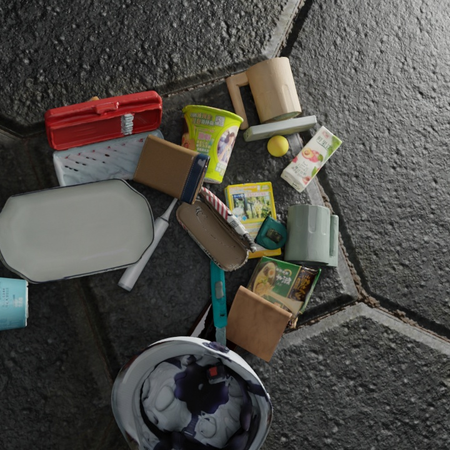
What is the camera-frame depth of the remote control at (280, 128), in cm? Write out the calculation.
Edge pixels: (243, 136), (317, 121)
True size across the view ≈ 14.2 cm
Size in pixels = √((317 - 243)² + (136 - 121)²) = 76 px
Focal length ≈ 570 px
Distance = focal length · true size / size in pixels = 570 · 14.2 / 76 = 106.5 cm
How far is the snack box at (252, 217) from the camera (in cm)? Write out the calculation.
Edge pixels: (247, 183), (259, 257)
True size across the view ≈ 14.1 cm
Size in pixels = √((259 - 247)² + (257 - 183)²) = 75 px
Distance = focal length · true size / size in pixels = 570 · 14.1 / 75 = 107.2 cm
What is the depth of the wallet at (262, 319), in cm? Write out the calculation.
Edge pixels: (229, 309), (281, 338)
True size across the view ≈ 10.2 cm
Size in pixels = √((281 - 229)² + (338 - 309)²) = 60 px
Distance = focal length · true size / size in pixels = 570 · 10.2 / 60 = 96.9 cm
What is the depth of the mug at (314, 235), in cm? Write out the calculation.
Edge pixels: (311, 204), (311, 263)
True size across the view ≈ 11.1 cm
Size in pixels = 263 - 204 = 59 px
Distance = focal length · true size / size in pixels = 570 · 11.1 / 59 = 107.2 cm
